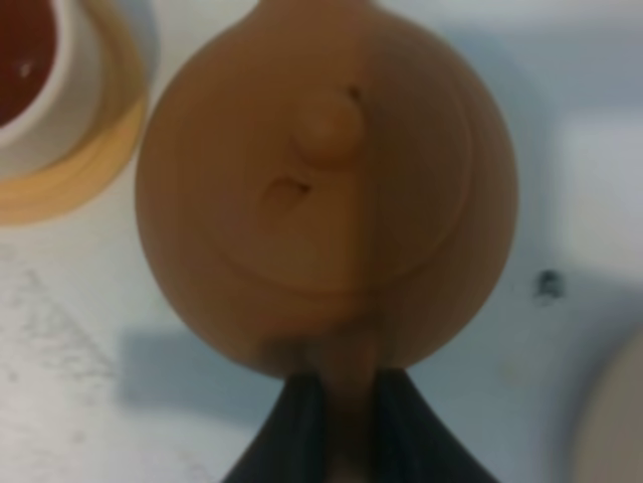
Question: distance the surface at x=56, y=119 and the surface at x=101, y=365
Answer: Around 0.071 m.

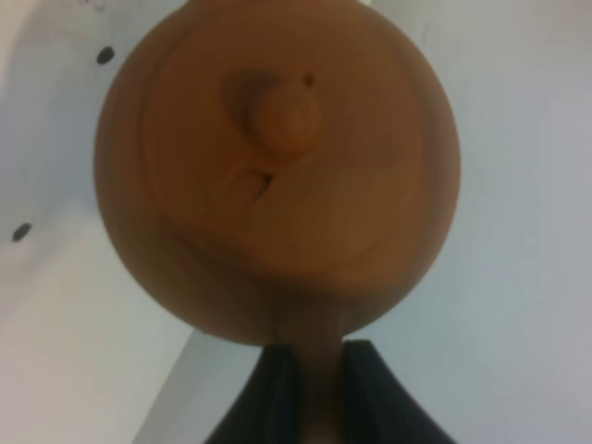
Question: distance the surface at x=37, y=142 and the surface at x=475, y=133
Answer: Around 0.337 m.

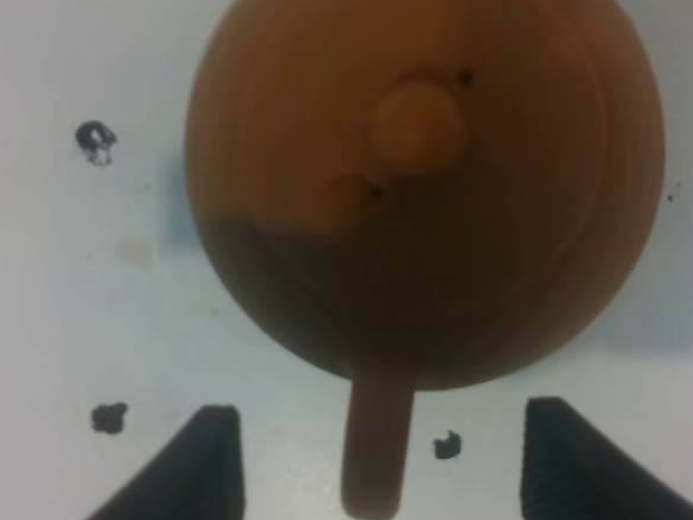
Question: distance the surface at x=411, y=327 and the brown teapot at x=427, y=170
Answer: Around 0.026 m.

